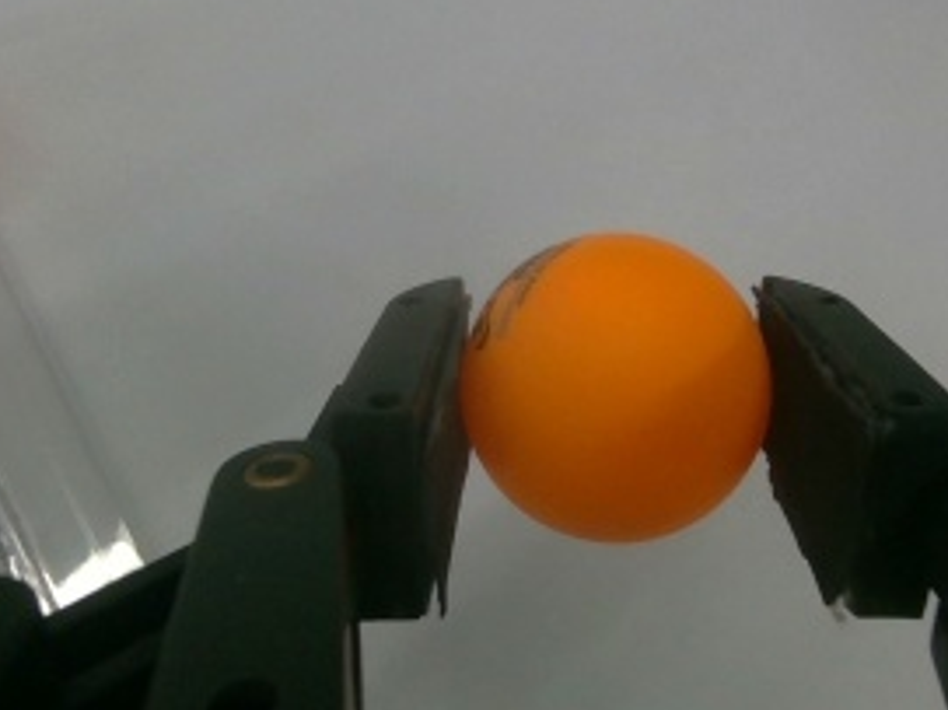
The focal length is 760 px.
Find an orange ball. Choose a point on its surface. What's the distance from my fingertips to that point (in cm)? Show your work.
Where the fingertips would meet: pixel (603, 344), depth ~ 11.4 cm
Orange ball: pixel (613, 365), depth ~ 8.0 cm
Ahead = object depth - fingertip depth = 8.0 - 11.4 = -3.4 cm
Right of the fingertips ~ -0.2 cm
Down from the fingertips ~ 0.0 cm
Distance = sqrt(ahead**2 + right**2 + down**2) = sqrt((-3.4)**2 + (-0.2)**2 + 0.0**2) = 3.4 cm
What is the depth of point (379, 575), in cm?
7.7
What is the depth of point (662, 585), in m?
0.194
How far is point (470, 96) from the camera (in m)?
0.233
